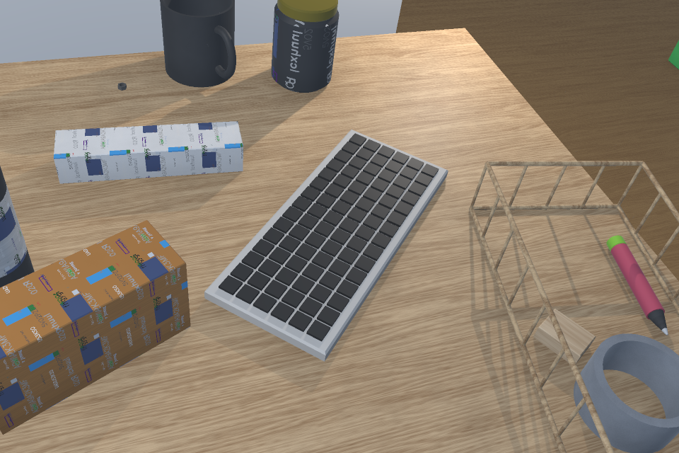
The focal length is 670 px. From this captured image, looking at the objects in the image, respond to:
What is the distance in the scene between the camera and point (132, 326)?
55.3 centimetres

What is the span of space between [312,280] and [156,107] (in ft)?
1.098

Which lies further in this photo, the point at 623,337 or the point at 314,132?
the point at 314,132

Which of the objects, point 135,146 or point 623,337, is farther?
point 135,146

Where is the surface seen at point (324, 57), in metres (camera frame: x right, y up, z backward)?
(-0.019, 0.214, -0.853)

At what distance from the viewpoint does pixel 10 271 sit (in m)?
0.581

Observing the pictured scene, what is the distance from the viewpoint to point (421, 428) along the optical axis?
0.570m

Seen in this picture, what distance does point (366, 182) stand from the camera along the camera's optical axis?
2.469ft

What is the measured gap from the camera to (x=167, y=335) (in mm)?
596

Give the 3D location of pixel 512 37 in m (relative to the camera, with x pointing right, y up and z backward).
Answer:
(0.665, 0.725, -2.586)

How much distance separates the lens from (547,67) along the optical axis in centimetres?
246.4

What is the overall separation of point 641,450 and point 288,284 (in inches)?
13.40

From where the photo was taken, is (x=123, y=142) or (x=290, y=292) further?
(x=123, y=142)

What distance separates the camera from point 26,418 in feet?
1.742

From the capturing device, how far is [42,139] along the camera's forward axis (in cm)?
76.5

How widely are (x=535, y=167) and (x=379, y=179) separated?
0.212 m

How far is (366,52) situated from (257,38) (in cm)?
33.6
